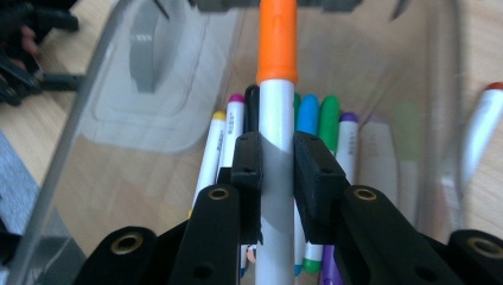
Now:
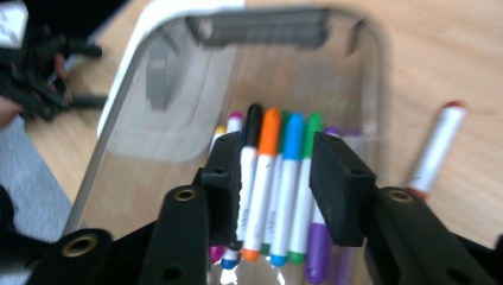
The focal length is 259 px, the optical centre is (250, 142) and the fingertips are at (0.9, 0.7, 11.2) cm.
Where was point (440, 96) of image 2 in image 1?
[478, 77]
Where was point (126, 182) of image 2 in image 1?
[108, 173]
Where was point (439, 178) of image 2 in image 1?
[476, 173]
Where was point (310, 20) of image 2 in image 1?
out of view
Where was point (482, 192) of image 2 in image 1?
out of view
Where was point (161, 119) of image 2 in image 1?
[150, 102]
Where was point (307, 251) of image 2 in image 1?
[323, 258]
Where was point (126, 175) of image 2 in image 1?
[108, 165]
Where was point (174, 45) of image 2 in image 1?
[164, 10]
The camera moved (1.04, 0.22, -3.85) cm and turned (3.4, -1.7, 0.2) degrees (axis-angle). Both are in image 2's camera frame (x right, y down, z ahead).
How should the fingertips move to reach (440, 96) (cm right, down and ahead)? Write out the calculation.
In image 1: (478, 77)
Lens distortion: small
With the camera's turn undone = (478, 77) rotated by (-3.4, 1.7, -0.2) degrees = (489, 91)
Disparity in x = 489 - 440 = 49 px
Pixels from centre = 489 - 250 = 239 px
Depth = (focal length × move right - pixels from centre × move ahead) / disparity = (259 × 1.04 - 239 × (-3.85)) / 49 = (269.36 - (-920.15)) / 49 = 1189.51 / 49 = 24.3 cm
Right of the camera ≈ 18.0 cm
Down from the camera ≈ -4.3 cm
Offset = (right, down, depth) - fingertips = (18.0, -4.3, 24.3) - (0.9, 0.7, 11.2) = (17.1, -5.0, 13.1) cm
Between the fingers? no
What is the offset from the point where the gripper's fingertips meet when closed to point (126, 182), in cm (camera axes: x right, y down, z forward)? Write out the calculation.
In image 1: (108, 173)
Lens distortion: small
With the camera's turn undone = (108, 173) rotated by (-3.4, 1.7, -0.2) degrees = (117, 189)
Disparity in x = 117 - 126 = -9 px, too small to triangulate
Depth ≈ 30.7 cm
Right of the camera ≈ -14.9 cm
Down from the camera ≈ 4.8 cm
Offset = (right, down, depth) - fingertips = (-14.9, 4.8, 30.7) - (0.9, 0.7, 11.2) = (-15.8, 4.1, 19.5) cm
Between the fingers? no
